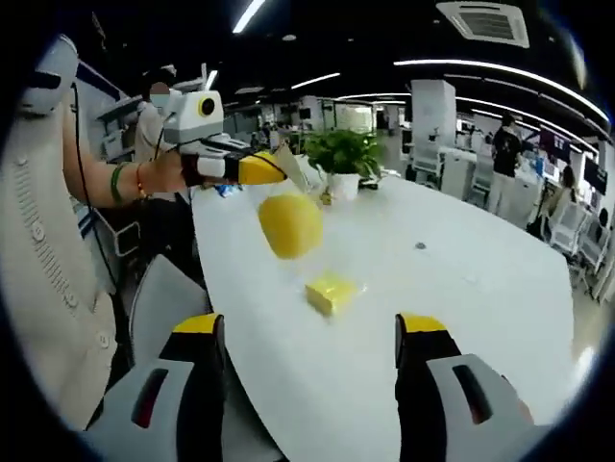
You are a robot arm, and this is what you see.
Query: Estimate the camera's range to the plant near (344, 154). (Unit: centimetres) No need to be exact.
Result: I'd estimate 78 centimetres.
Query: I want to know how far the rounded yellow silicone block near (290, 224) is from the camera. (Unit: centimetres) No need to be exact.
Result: It's roughly 21 centimetres from the lens.
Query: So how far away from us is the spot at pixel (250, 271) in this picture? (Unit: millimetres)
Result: The depth is 533 millimetres.
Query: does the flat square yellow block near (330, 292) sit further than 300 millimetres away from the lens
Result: Yes
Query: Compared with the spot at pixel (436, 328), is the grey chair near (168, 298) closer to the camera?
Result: No
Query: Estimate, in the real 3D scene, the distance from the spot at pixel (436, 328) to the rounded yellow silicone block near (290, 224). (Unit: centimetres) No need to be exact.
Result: Approximately 16 centimetres.
